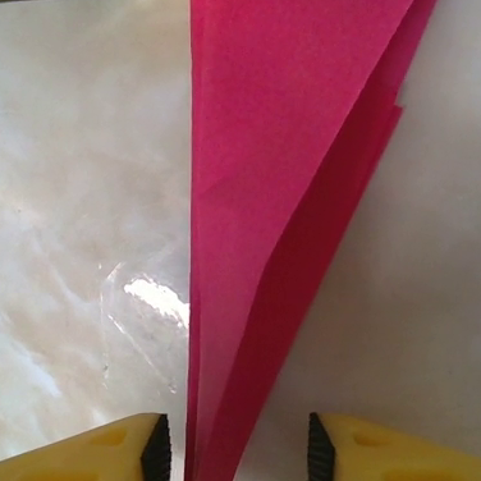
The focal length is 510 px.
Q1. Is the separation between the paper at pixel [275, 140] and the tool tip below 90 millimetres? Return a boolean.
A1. True

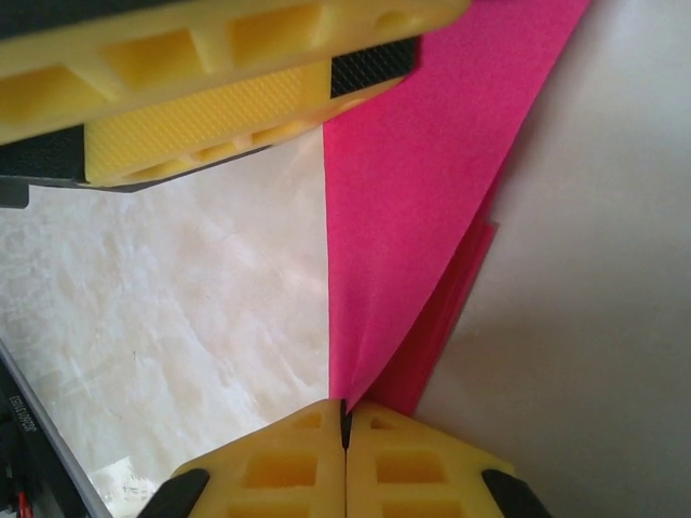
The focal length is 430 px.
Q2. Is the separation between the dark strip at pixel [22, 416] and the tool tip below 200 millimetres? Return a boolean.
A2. False

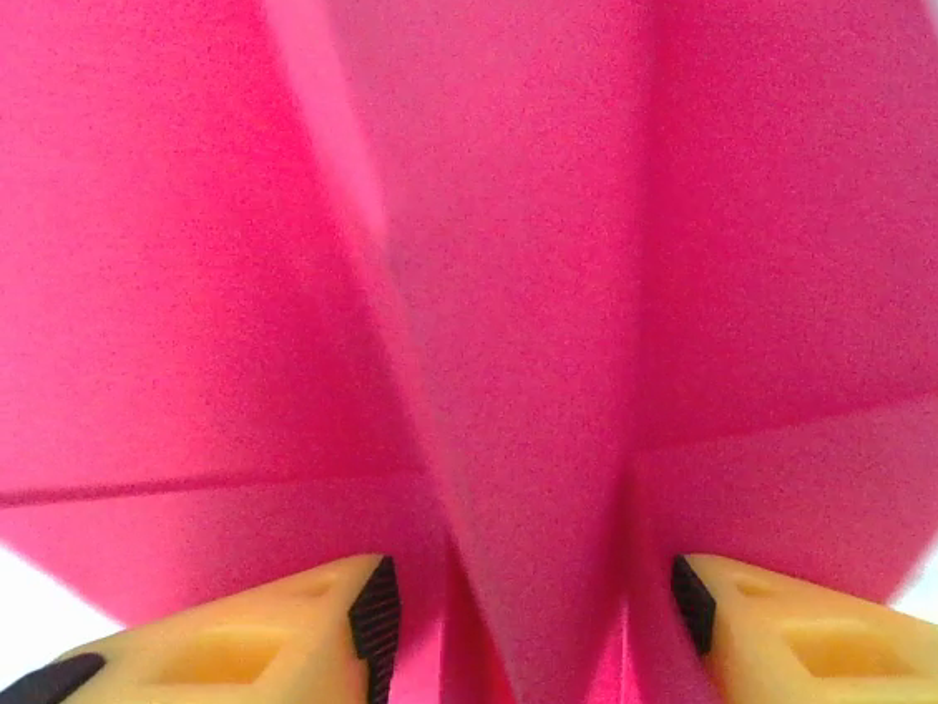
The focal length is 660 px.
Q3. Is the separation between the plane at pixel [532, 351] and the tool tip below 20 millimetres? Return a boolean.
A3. False

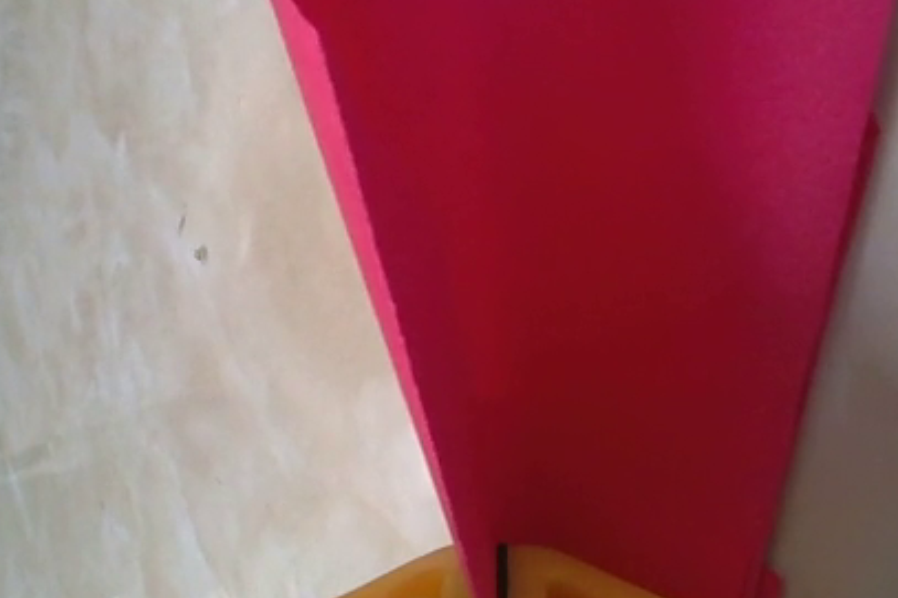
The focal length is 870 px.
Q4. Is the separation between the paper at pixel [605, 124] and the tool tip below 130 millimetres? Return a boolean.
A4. True

